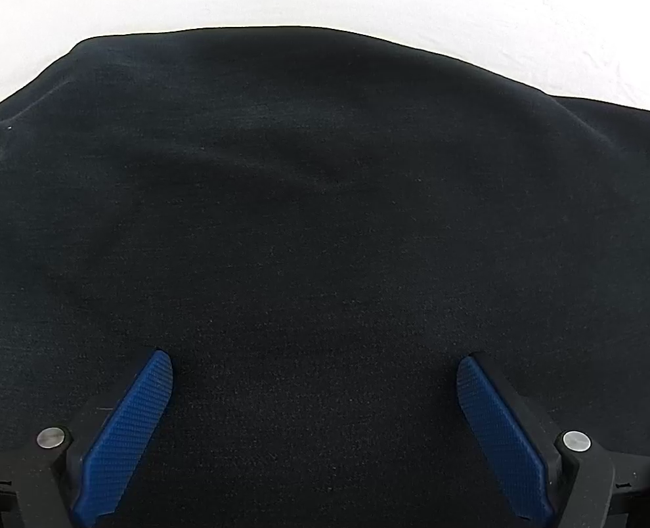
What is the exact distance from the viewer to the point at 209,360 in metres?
0.130

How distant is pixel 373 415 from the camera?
0.410ft

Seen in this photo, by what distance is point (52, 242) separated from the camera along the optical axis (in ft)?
0.467

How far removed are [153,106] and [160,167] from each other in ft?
0.123

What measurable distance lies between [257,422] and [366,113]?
129 mm

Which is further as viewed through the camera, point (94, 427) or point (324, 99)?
point (324, 99)

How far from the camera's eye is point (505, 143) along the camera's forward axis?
0.160m

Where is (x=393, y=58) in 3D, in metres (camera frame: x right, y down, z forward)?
(0.033, -0.098, 0.174)

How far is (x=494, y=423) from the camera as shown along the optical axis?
9.8cm

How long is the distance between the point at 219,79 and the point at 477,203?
0.422 ft

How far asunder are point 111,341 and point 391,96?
0.501ft

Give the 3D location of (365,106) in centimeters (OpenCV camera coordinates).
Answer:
(1.8, -6.8, 16.5)

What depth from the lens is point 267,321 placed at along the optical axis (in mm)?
134

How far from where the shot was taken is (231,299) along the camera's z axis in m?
0.137

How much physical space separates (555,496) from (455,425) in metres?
0.062

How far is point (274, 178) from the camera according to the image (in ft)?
0.496

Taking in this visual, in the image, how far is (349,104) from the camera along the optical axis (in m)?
0.166

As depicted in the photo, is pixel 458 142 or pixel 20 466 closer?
pixel 20 466

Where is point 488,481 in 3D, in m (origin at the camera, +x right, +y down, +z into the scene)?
(0.057, 0.075, 0.118)

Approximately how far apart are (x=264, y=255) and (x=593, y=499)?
12.4 cm
